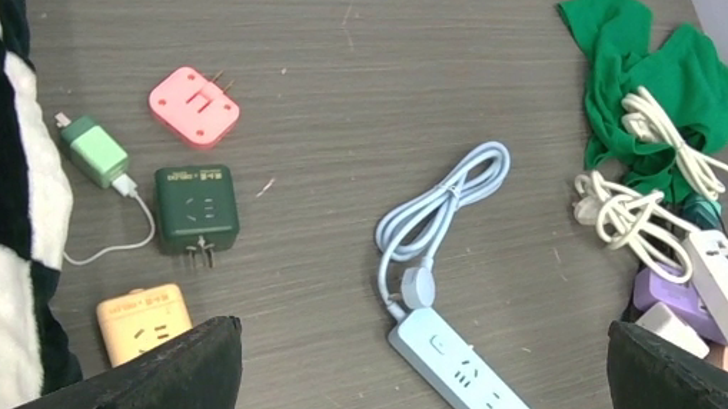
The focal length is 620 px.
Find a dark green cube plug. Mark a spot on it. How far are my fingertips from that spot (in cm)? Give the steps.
Where the fingertips would meet: at (422, 325), depth ≈ 14.9 cm
Dark green cube plug: at (195, 190), depth ≈ 47.5 cm
Forward = object depth - fingertip depth = 47.5 - 14.9 = 32.6 cm
Right of the fingertips ≈ -18.0 cm
Down from the fingertips ≈ -6.4 cm
Total distance = √(forward² + right² + down²) = √(32.6² + (-18.0)² + (-6.4)²) = 37.8 cm
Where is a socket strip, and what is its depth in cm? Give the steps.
Location: (422, 339)
Edges: (452, 405), (490, 369)
Apparent size = √((490 - 452)² + (405 - 369)²) = 52 px
Actual size ≈ 4.8 cm
Distance = focal length · actual size / apparent size = 620 · 4.8 / 52 = 57.2 cm
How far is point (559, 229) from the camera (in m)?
0.685
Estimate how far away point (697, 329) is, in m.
0.673
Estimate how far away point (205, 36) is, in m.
0.575
